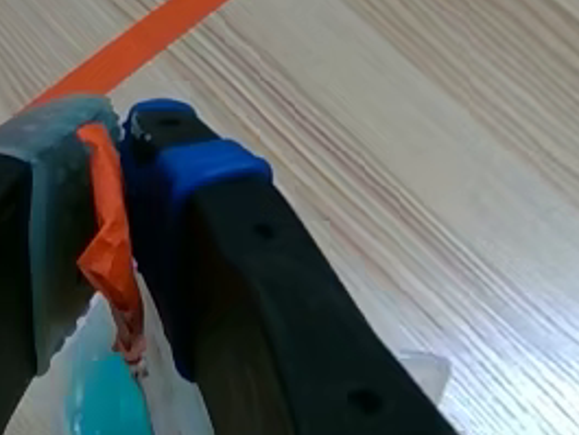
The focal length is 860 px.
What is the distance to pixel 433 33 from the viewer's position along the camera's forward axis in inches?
16.54

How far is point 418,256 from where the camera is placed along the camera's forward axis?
38.7 centimetres

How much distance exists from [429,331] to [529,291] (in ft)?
0.157

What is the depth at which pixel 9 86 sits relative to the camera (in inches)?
15.60

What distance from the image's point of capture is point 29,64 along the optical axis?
0.401 metres

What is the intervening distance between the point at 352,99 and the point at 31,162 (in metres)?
0.316

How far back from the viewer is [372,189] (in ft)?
1.296

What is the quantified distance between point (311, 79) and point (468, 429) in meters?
0.168

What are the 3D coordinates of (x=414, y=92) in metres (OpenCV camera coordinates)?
(0.059, -0.060, 0.410)

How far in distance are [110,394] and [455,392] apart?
0.142 m

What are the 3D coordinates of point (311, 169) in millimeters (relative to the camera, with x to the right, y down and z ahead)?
(9, -22, 395)

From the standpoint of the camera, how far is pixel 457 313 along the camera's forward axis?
0.381 meters

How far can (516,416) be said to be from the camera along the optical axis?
1.218 ft

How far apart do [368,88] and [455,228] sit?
77 mm

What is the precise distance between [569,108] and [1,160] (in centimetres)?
35.7

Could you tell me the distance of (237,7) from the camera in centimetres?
41.7

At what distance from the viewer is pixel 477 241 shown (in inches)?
15.41

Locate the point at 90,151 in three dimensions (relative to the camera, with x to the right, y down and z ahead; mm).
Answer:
(-27, -9, 113)
